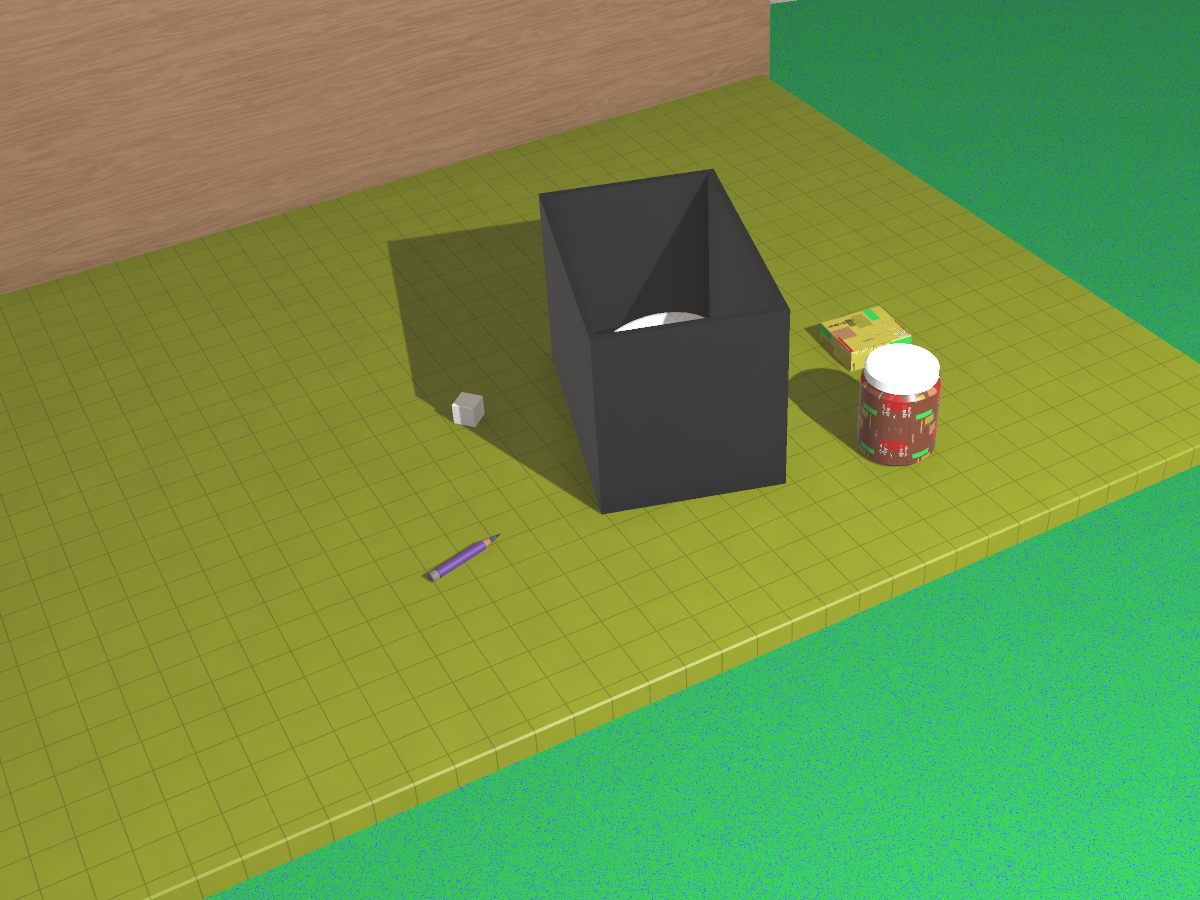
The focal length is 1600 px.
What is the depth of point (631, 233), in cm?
181.5
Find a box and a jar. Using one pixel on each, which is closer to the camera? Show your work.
Box: pixel (861, 335), depth ≈ 186.0 cm
Jar: pixel (898, 404), depth ≈ 165.3 cm
Compare the depths: 165.3 < 186.0
Answer: jar
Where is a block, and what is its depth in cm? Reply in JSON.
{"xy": [468, 409], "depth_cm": 179.0}
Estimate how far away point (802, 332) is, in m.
1.92
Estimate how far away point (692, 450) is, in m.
1.65
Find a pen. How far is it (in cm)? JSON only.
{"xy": [460, 559], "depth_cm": 161.6}
